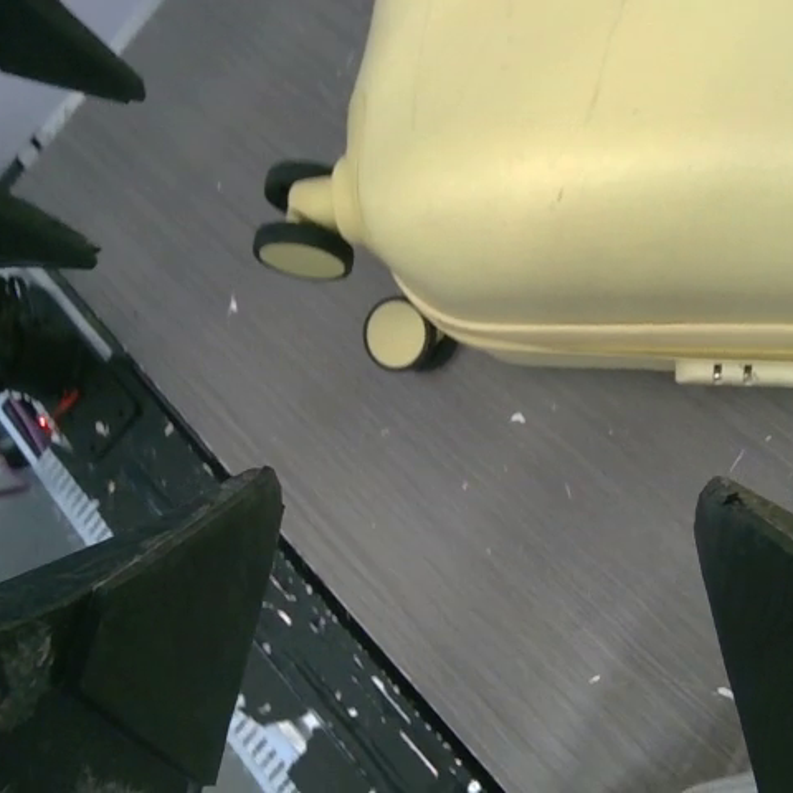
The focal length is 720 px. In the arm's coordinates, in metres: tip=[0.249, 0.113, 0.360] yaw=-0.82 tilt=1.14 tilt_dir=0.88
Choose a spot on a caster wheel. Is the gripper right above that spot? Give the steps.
Caster wheel: pixel (299, 248)
Going straight down, the gripper lands at: (632, 557)
Error right in the picture ≈ -0.150 m
Error up in the picture ≈ 0.154 m
Picture right, in the arm's axes = (cos(yaw), sin(yaw)) = (cos(-0.82), sin(-0.82)) = (0.682, -0.731)
Picture up, in the arm's axes = (-sin(yaw), cos(yaw)) = (0.731, 0.682)
Move = error right × picture right + error up × picture up = -0.150 × (0.682, -0.731) + 0.154 × (0.731, 0.682) = (0.010, 0.215) m
Target = tip + move = (0.249, 0.113) + (0.010, 0.215) = (0.259, 0.328) m
Length of the move = √(0.010² + 0.215²) = 0.215 m
Lined up (within 0.02 m)? 0.215 ≥ 0.02, so no
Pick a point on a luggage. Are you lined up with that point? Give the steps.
Luggage: pixel (719, 190)
Going straight down, the gripper lands at: (632, 557)
Error right in the picture ≈ 0.060 m
Error up in the picture ≈ 0.132 m
Picture right, in the arm's axes = (cos(yaw), sin(yaw)) = (cos(-0.82), sin(-0.82)) = (0.682, -0.731)
Picture up, in the arm's axes = (-sin(yaw), cos(yaw)) = (0.731, 0.682)
Move = error right × picture right + error up × picture up = 0.060 × (0.682, -0.731) + 0.132 × (0.731, 0.682) = (0.137, 0.046) m
Target = tip + move = (0.249, 0.113) + (0.137, 0.046) = (0.386, 0.159) m
Length of the move = √(0.137² + 0.046²) = 0.145 m
Lined up (within 0.02 m)? 0.145 ≥ 0.02, so no
